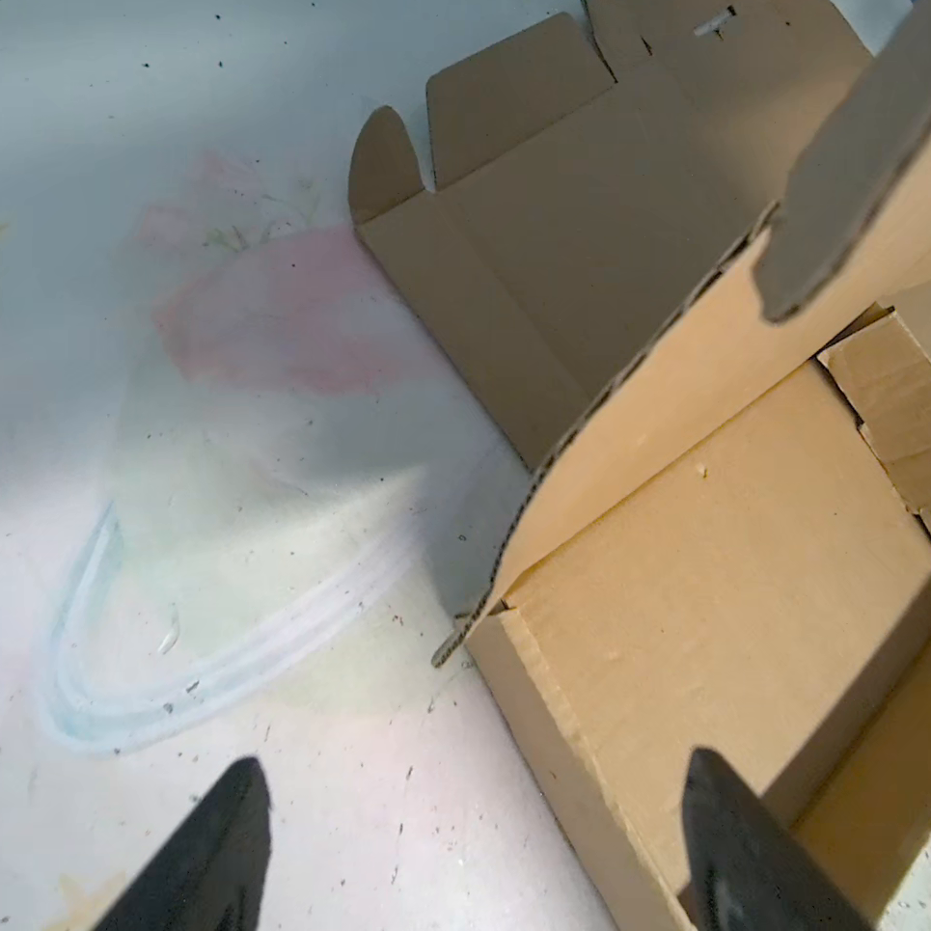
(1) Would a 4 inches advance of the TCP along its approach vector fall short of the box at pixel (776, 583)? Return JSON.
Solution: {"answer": true}
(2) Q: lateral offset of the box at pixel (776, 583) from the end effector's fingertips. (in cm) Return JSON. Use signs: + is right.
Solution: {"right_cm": 16.3}
